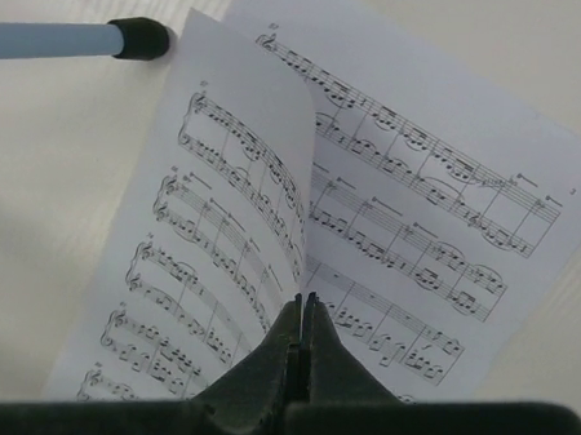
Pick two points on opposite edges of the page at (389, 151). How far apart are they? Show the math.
Actual size ≈ 13.7 cm
Edge pixels: (305, 285), (448, 58)
Size in the image = √((448 − 305)² + (285 − 58)²) = 268 px
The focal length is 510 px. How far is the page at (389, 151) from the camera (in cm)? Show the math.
Distance from the camera = focal length × actual size ÷ size in the image = 510 × 13.7 ÷ 268 = 26.1 cm
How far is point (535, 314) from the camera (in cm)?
27.1
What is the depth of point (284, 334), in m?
0.11
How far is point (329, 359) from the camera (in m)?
0.10
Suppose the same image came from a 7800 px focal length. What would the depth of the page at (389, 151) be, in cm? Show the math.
Distance from the camera = focal length × actual size ÷ size in the image = 7800 × 13.7 ÷ 268 = 398.7 cm
